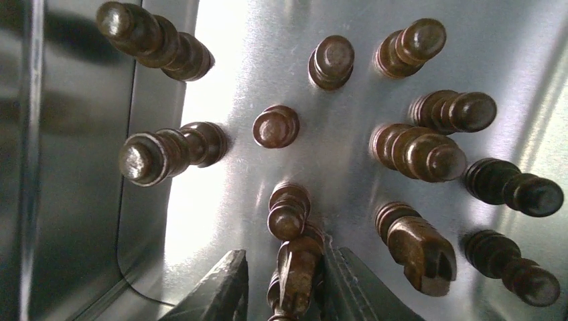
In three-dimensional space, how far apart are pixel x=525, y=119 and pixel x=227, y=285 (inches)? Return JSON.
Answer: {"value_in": 4.5}
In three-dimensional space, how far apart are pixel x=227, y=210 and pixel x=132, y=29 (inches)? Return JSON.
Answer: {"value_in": 2.8}
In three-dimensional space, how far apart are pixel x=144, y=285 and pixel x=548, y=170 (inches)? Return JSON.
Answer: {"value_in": 6.6}
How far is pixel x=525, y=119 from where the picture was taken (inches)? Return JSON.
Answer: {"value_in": 4.0}
